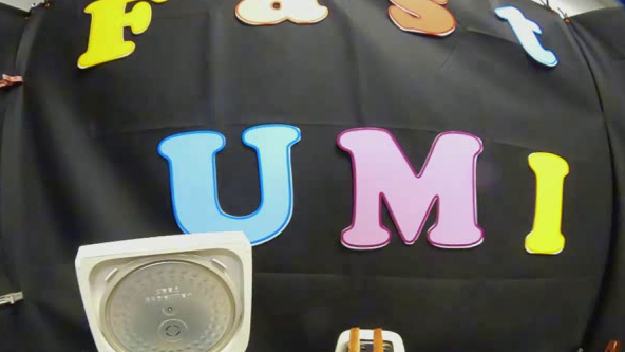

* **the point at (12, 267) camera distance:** 61.8 centimetres
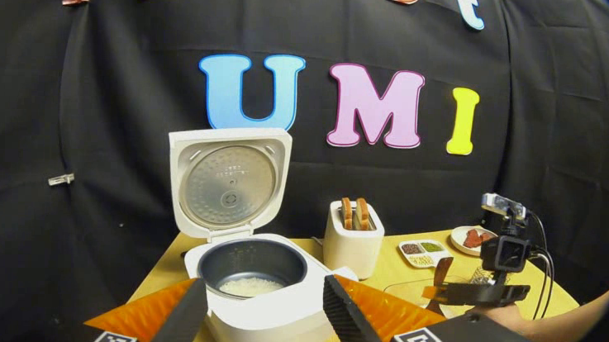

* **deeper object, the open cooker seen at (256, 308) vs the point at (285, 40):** the point at (285, 40)
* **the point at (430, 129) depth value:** 87.4 centimetres
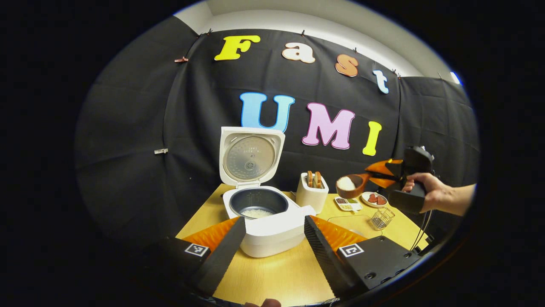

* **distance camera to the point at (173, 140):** 70.1 centimetres
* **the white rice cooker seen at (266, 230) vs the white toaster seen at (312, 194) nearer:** the white rice cooker
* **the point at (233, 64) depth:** 63.8 centimetres
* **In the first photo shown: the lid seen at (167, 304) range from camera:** 38.8 centimetres
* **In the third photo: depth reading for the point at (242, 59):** 63.7 centimetres
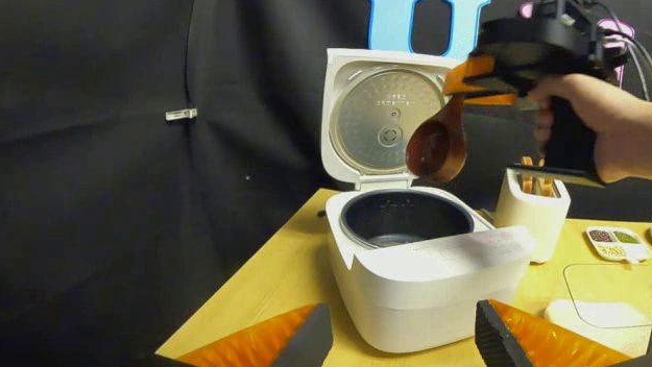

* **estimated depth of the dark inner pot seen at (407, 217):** 59.3 centimetres
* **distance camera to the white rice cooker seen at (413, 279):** 33.0 centimetres
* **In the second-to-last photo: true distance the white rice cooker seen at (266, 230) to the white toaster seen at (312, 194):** 33.6 centimetres
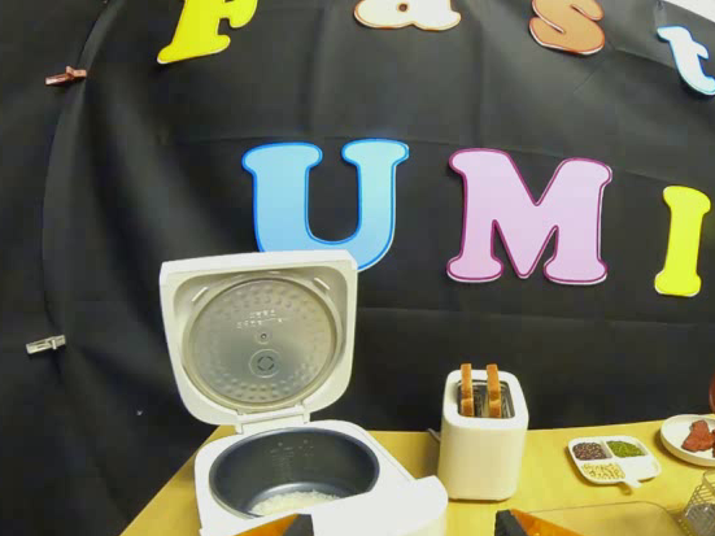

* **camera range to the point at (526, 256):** 77.4 centimetres
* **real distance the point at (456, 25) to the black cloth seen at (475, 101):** 23.4 centimetres
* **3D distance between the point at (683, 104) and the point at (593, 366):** 77.3 centimetres
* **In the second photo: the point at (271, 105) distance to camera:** 76.1 centimetres
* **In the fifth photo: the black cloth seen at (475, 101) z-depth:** 77.5 centimetres
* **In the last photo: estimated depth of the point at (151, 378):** 82.9 centimetres
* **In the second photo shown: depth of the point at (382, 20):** 75.2 centimetres
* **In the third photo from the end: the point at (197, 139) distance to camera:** 73.5 centimetres
